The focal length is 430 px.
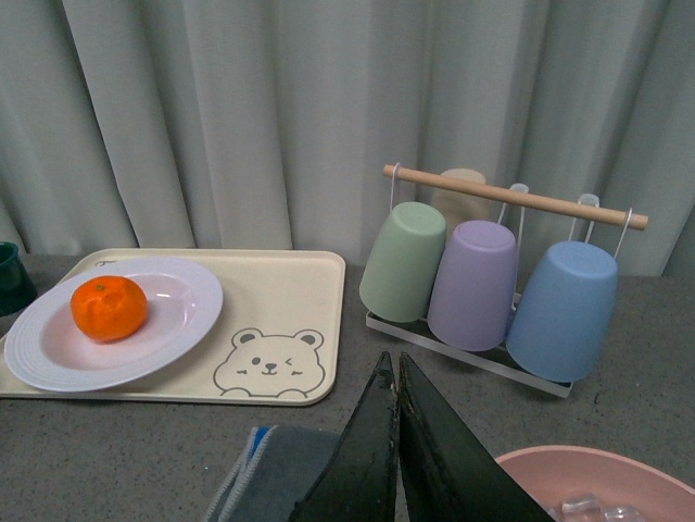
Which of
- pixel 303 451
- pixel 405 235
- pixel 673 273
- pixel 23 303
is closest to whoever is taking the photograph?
pixel 303 451

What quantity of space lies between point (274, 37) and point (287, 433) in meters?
0.421

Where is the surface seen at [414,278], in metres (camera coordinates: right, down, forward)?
(0.064, 0.012, 0.418)

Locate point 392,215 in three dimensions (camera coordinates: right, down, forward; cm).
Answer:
(4.3, -4.8, 41.4)

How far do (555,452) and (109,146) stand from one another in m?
0.569

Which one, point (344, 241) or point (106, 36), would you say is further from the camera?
point (344, 241)

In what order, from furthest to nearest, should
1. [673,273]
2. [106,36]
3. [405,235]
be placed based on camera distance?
[673,273], [106,36], [405,235]

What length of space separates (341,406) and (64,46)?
1.667ft

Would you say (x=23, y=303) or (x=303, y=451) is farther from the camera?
(x=23, y=303)

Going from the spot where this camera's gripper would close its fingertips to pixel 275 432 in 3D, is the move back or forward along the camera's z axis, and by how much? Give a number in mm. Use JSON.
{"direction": "forward", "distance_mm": 271}

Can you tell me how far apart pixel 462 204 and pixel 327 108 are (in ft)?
0.647

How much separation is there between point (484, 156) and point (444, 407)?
511mm

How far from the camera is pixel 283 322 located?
0.524 metres

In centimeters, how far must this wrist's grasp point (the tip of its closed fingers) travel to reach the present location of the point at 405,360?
0.6

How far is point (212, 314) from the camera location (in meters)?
0.491

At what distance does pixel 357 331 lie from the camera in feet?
1.683

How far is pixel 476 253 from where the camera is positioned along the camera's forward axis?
0.366 meters

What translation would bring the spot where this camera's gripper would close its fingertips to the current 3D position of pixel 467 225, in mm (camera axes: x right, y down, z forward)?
(100, -59, 290)

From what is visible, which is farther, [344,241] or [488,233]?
[344,241]

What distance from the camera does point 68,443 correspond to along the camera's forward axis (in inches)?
15.31

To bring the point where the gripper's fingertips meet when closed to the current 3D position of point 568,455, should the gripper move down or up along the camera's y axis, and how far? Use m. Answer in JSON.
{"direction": "down", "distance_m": 0.095}

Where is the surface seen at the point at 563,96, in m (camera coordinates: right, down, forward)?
(0.263, -0.208, 0.524)

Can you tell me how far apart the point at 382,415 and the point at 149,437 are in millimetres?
393

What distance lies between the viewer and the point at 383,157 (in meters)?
0.537

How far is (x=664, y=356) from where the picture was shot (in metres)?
0.475

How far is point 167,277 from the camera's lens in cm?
57.3

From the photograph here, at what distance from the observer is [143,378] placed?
0.446 meters
